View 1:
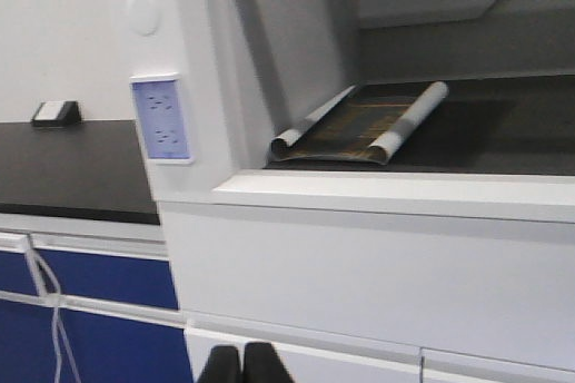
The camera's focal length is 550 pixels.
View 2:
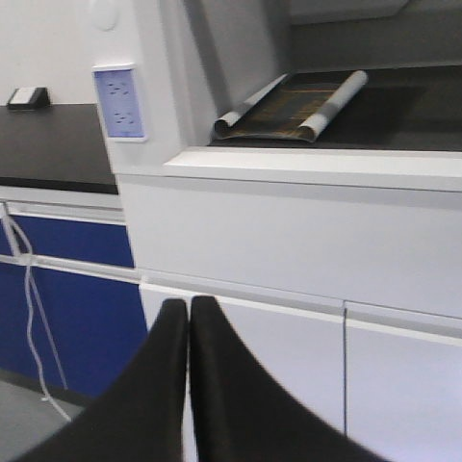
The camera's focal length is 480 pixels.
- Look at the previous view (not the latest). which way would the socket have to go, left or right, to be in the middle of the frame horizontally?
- right
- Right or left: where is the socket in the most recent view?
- left
